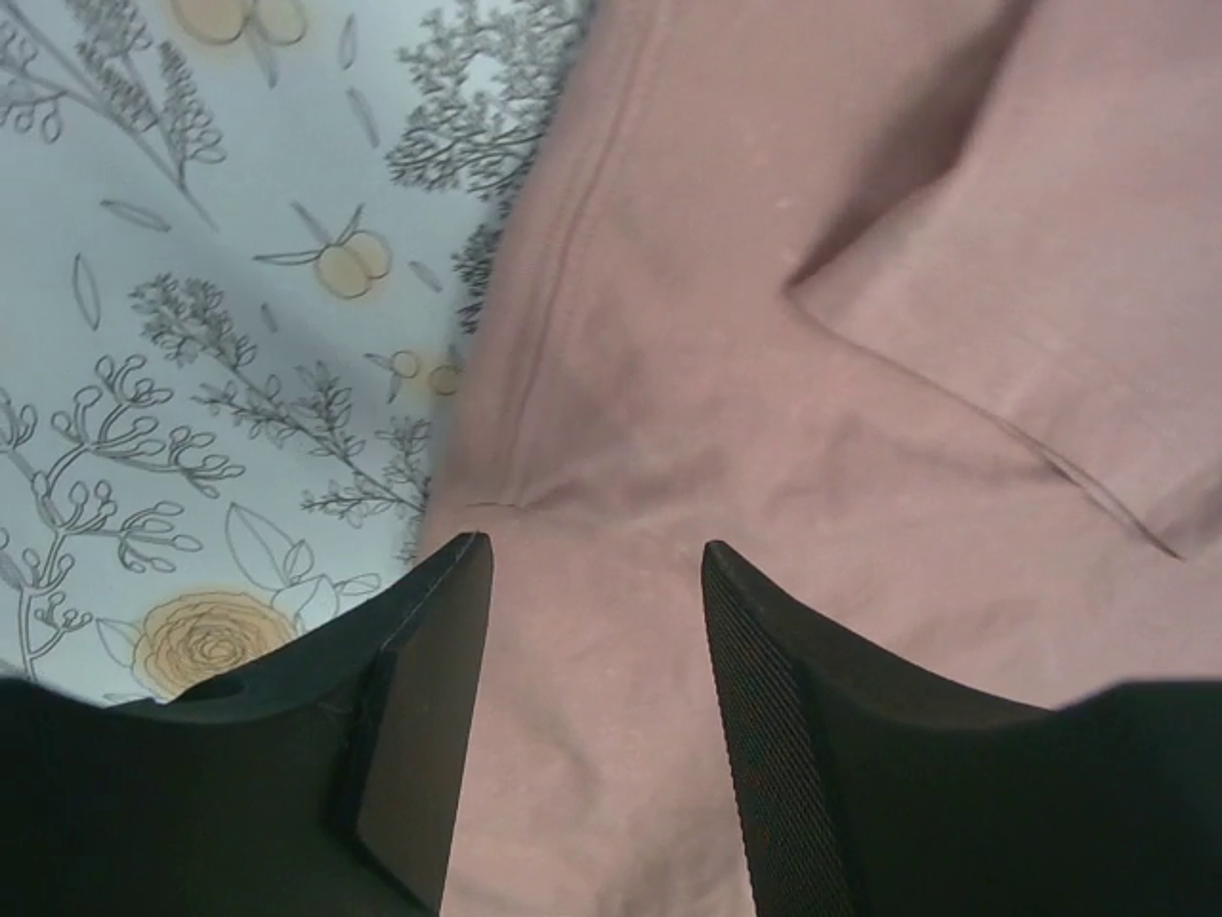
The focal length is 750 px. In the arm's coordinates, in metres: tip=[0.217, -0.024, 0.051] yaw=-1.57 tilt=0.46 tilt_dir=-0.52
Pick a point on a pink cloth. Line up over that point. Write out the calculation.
Pink cloth: at (655, 405)
Going straight down, the gripper lands at: (555, 474)
Offset right in the picture ≈ 0.024 m
Offset up in the picture ≈ 0.016 m
Picture right, in the arm's axes = (cos(yaw), sin(yaw)) = (cos(-1.57), sin(-1.57)) = (0.001, -1.000)
Picture up, in the arm's axes = (-sin(yaw), cos(yaw)) = (1.000, 0.001)
Move = offset right × picture right + offset up × picture up = 0.024 × (0.001, -1.000) + 0.016 × (1.000, 0.001) = (0.016, -0.024) m
Goal = tip + move = (0.217, -0.024) + (0.016, -0.024) = (0.233, -0.048) m
Length of the move = √(0.016² + (-0.024)²) = 0.029 m
Lined up already (within 0.02 m)? 0.029 ≥ 0.02, so no
